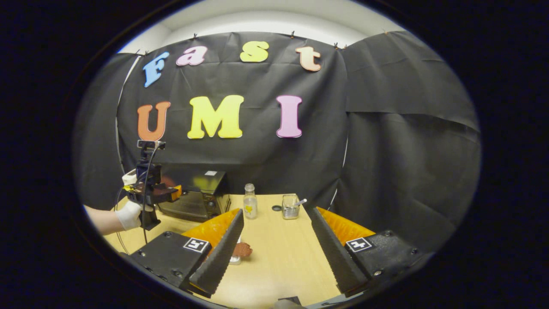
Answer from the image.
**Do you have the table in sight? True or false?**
True

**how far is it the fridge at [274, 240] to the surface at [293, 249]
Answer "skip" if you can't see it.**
skip

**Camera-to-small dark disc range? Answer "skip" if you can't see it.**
Approx. 24.2 in

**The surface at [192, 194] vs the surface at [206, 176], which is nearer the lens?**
The surface at [192, 194]

